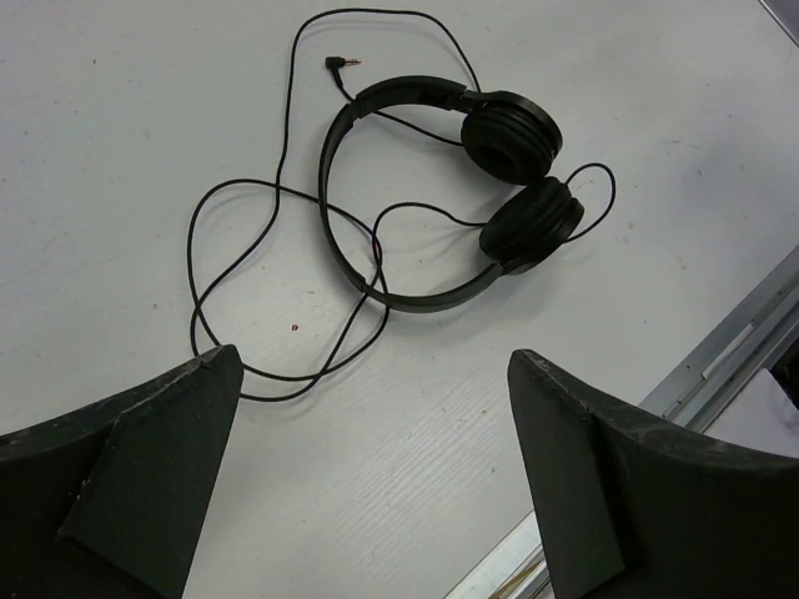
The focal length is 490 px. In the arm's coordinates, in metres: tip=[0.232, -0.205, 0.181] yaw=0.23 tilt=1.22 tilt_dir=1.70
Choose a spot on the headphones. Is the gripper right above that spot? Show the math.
Headphones: pixel (509, 140)
Going straight down, the gripper lands at: (314, 412)
Offset right in the picture: about 0.112 m
Offset up in the picture: about 0.171 m
Picture right, in the arm's axes = (cos(yaw), sin(yaw)) = (cos(0.23), sin(0.23)) = (0.974, 0.228)
Picture up, in the arm's axes = (-sin(yaw), cos(yaw)) = (-0.228, 0.974)
Move = offset right * picture right + offset up * picture up = 0.112 * (0.974, 0.228) + 0.171 * (-0.228, 0.974) = (0.070, 0.192) m
New position = tip + move = (0.232, -0.205) + (0.070, 0.192) = (0.302, -0.013) m
Length of the move = sqrt(0.070^2 + 0.192^2) = 0.204 m
Lined up (within 0.02 m)? 0.204 >= 0.02, so no
